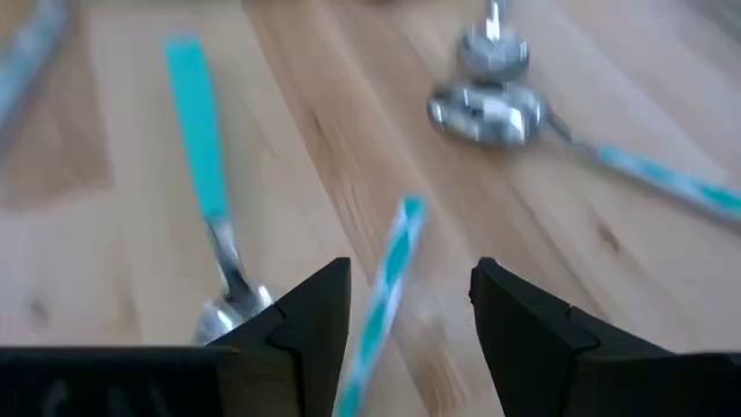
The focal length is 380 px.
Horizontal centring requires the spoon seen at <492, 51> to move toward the left.
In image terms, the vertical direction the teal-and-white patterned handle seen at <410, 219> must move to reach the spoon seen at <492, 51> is up.
